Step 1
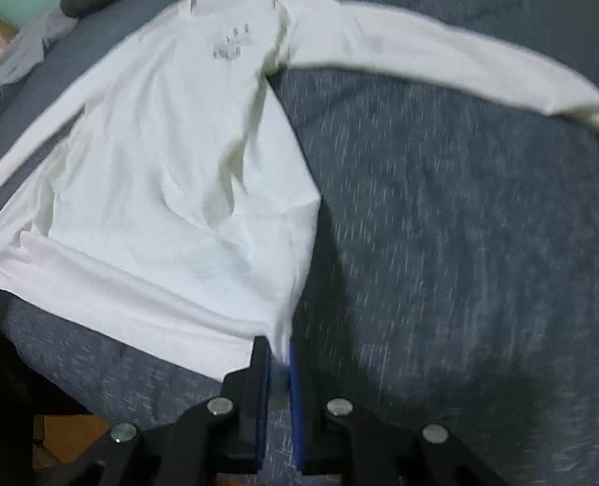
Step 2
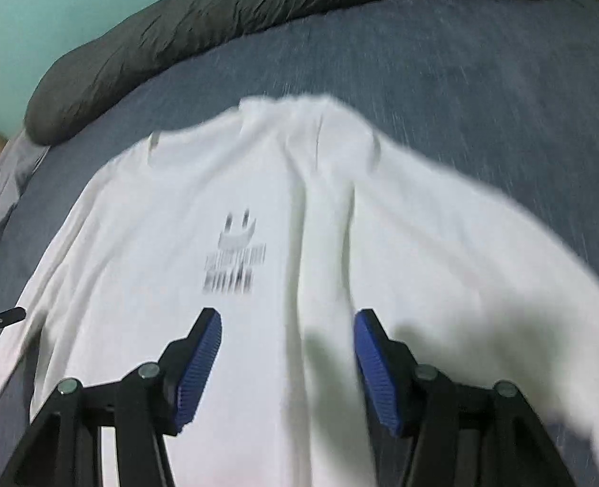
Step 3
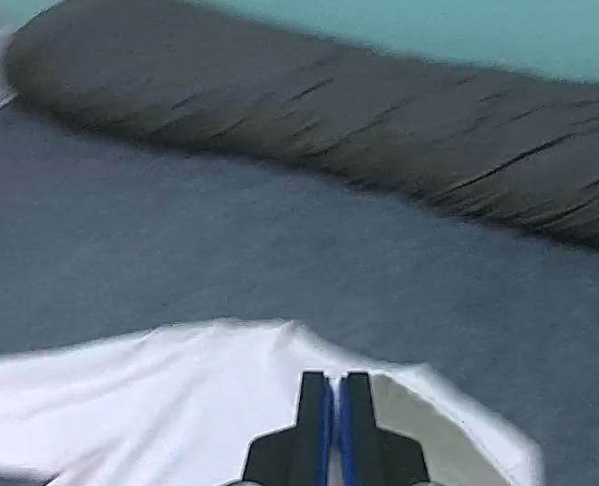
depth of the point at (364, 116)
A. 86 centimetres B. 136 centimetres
A
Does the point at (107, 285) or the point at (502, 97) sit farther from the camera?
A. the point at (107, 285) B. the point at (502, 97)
B
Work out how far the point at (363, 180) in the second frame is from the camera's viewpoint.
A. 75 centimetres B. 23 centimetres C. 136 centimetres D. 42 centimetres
B
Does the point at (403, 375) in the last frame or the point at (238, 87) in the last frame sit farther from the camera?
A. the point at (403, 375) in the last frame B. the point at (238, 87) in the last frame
B
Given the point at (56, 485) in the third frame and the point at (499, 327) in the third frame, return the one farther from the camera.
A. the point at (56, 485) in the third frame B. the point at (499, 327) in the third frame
B
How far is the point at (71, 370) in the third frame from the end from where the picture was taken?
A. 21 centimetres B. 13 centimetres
A
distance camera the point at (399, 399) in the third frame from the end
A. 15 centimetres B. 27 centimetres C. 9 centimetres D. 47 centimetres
A
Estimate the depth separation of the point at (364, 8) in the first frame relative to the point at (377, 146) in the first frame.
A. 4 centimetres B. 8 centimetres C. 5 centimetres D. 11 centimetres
B
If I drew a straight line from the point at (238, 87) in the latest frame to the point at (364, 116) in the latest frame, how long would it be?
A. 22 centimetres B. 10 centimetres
A
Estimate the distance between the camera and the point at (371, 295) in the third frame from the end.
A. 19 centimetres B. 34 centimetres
A
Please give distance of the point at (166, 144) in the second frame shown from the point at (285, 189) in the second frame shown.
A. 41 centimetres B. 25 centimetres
B
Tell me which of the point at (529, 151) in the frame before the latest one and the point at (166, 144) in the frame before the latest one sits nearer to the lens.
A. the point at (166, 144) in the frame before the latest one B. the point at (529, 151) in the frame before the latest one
B
